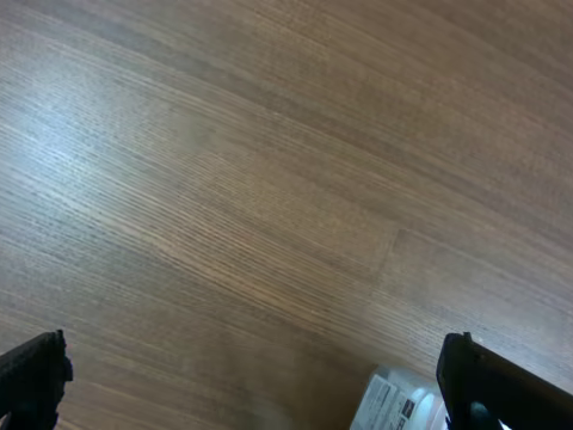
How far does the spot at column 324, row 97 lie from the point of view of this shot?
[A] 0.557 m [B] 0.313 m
B
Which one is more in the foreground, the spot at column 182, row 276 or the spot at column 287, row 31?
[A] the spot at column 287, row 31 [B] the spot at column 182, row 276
B
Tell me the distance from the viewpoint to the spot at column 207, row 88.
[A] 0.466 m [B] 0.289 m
B
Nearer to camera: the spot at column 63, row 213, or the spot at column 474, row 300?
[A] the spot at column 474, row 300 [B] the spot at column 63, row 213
B
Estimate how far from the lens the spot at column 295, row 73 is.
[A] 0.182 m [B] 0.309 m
B
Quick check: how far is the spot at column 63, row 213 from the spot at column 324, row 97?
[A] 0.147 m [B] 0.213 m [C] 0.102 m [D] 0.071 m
B
